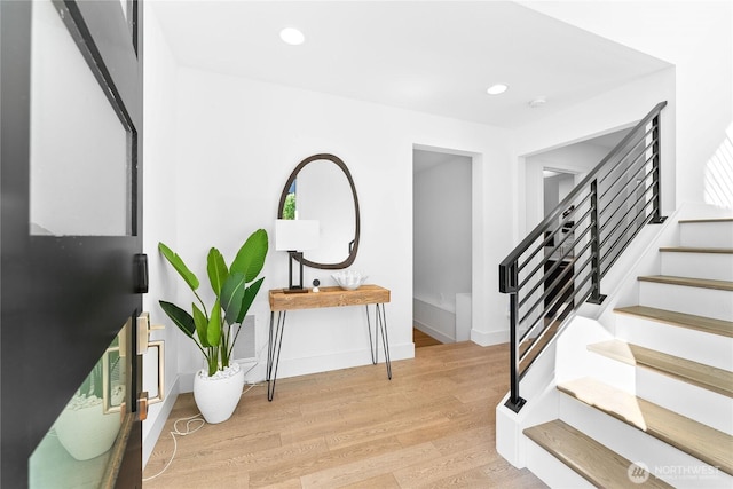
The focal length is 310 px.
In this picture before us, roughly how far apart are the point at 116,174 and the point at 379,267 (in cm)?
254

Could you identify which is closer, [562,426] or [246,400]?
[562,426]

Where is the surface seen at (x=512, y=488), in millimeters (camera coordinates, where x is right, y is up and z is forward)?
(691, -1155, 1488)

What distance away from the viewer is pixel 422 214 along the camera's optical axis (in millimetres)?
5605

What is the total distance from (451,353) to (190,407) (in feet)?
7.75

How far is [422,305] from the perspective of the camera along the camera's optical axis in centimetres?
514

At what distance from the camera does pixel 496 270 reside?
142 inches

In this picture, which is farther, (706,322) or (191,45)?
(191,45)

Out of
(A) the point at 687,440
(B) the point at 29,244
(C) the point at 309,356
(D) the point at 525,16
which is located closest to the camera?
(B) the point at 29,244

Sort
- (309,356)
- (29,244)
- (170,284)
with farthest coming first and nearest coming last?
(309,356)
(170,284)
(29,244)

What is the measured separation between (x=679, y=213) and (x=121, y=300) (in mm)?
3121

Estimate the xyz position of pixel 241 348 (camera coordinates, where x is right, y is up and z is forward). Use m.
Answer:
(-1.02, -0.85, 2.55)

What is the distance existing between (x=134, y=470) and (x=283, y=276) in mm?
2028

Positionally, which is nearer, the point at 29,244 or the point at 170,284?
the point at 29,244

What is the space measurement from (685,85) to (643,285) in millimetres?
1651

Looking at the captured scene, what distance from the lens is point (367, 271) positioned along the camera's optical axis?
3012 millimetres

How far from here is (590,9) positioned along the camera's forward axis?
1940mm

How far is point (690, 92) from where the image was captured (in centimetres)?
235

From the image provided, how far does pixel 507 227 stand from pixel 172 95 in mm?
3486

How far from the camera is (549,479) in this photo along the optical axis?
4.91 feet

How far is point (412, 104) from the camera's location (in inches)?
121

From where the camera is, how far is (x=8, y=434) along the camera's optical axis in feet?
0.79

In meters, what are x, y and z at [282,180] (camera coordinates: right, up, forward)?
(-0.73, 0.56, 2.73)
